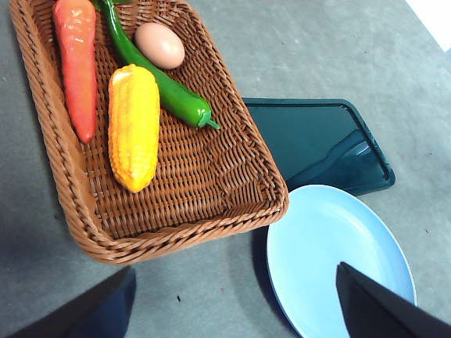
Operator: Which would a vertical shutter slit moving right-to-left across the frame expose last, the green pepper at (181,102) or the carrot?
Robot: the carrot
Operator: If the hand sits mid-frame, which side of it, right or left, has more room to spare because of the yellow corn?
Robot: right
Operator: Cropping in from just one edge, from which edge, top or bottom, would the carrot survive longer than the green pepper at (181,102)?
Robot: bottom
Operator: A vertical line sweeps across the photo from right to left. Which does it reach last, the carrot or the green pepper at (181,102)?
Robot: the carrot
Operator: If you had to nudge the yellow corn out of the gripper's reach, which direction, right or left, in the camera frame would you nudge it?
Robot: left
